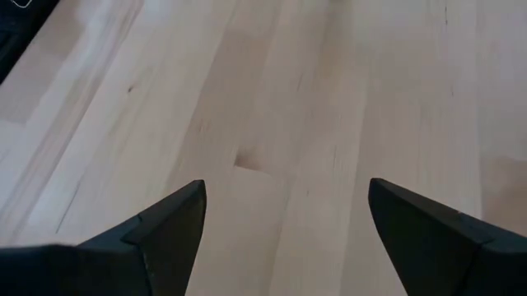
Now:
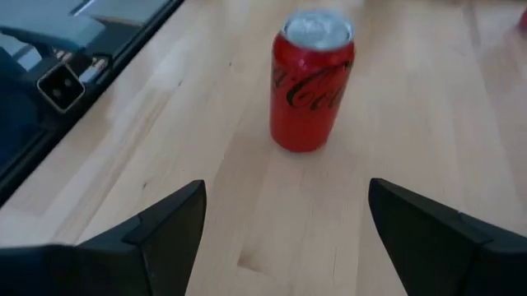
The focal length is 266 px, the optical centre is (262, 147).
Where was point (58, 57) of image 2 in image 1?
out of view
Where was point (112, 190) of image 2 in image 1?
[95, 96]
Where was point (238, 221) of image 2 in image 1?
[233, 123]
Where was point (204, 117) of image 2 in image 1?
[190, 14]
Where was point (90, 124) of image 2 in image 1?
[60, 26]
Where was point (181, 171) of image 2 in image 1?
[168, 74]
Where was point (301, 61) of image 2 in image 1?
out of view
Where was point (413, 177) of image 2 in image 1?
[423, 73]
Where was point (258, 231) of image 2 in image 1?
[255, 132]
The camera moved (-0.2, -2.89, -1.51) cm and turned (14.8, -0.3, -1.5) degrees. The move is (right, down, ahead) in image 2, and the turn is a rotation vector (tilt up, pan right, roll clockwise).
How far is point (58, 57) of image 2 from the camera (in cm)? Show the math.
Same point in image 1: out of view, so can't triangulate
Depth by eye ≈ 29.1 cm
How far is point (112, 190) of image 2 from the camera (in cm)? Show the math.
Same point in image 1: (95, 96)
Lens distortion: small
Without the rotation = (95, 96) rotated by (-14.8, 0.3, 1.5) degrees = (100, 161)
Disparity in y = 161 − 190 = -29 px
Pixels from centre = 161 − 147 = 14 px
Depth = (focal length × move down − pixels from centre × move ahead) ÷ disparity = (266 × (-2.89) − 14 × (-1.51)) ÷ (-29) = (-768.74 − (-21.14)) ÷ (-29) = -747.6 ÷ (-29) = 25.8 cm
